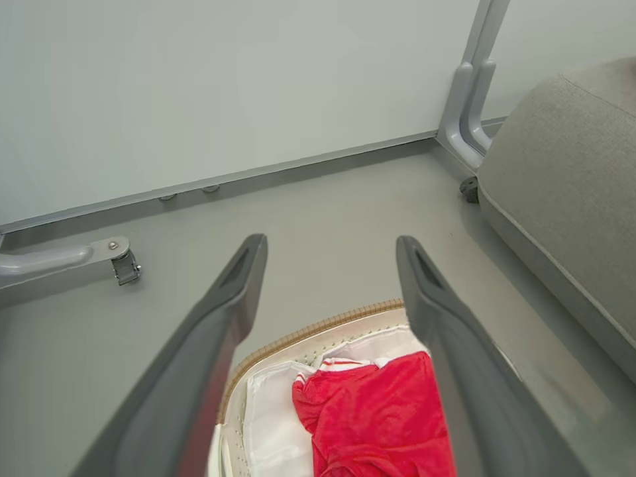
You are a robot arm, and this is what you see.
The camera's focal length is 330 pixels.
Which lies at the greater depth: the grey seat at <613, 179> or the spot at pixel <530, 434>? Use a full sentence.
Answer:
Between the grey seat at <613, 179> and the spot at pixel <530, 434>, the more distant from the lens is the grey seat at <613, 179>.
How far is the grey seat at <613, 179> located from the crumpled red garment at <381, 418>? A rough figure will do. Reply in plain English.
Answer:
Straight-line distance, the grey seat at <613, 179> to the crumpled red garment at <381, 418>: 0.40 m.
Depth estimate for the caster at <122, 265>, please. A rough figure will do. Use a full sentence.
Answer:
From the viewpoint of this photo, the caster at <122, 265> is 0.55 m away.
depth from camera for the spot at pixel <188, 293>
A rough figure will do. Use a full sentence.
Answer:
Looking through the camera, the spot at pixel <188, 293> is about 0.57 m away.
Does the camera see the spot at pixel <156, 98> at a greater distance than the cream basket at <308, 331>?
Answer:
Yes.
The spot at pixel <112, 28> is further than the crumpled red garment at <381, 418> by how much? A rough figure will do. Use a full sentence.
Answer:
The depth of the spot at pixel <112, 28> exceeds that of the crumpled red garment at <381, 418> by 0.06 m.
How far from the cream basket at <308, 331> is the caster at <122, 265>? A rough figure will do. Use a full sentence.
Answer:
Between the caster at <122, 265> and the cream basket at <308, 331>, the distance is 0.37 m.
